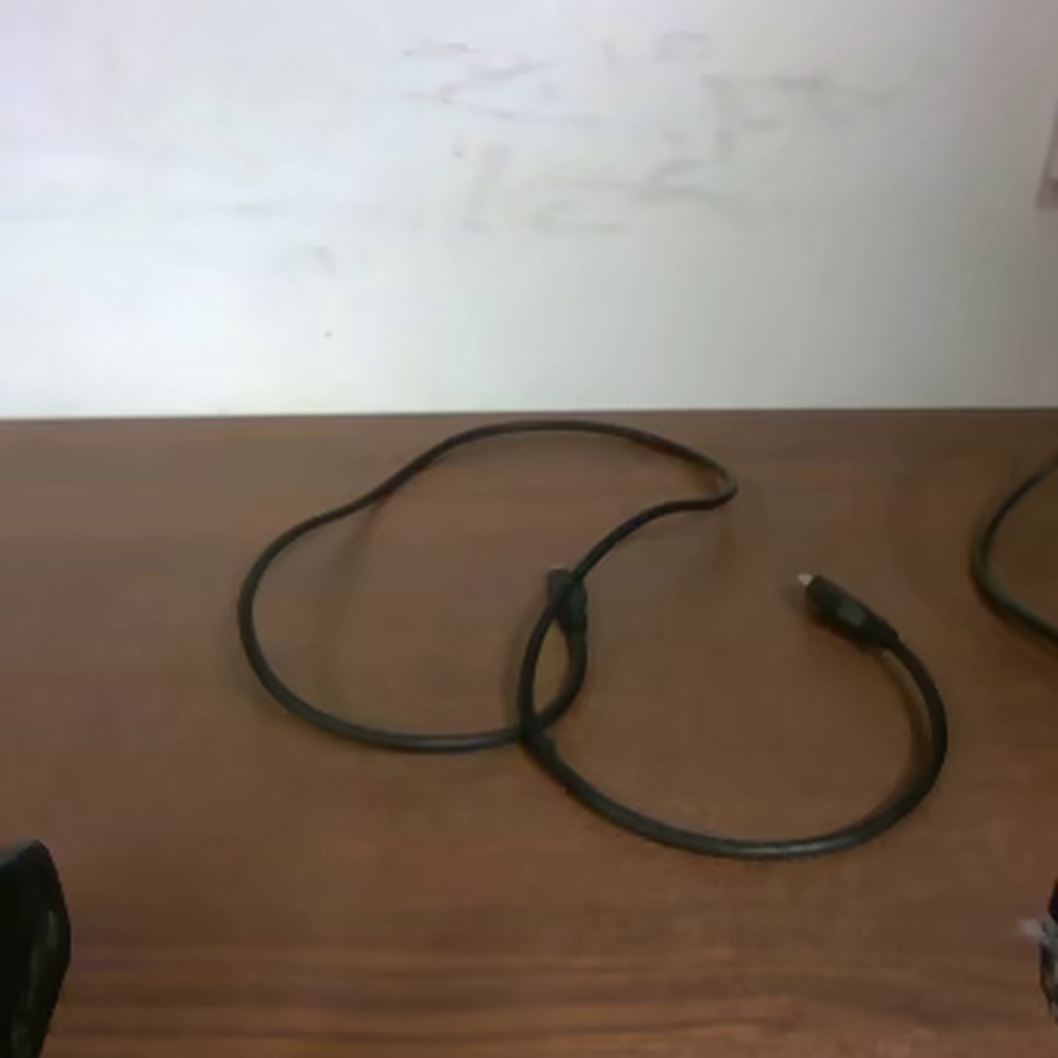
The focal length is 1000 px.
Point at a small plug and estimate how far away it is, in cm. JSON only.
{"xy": [844, 613], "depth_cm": 41.7}
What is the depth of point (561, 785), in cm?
34.3
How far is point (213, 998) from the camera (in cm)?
27.2
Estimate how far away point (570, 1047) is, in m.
0.261
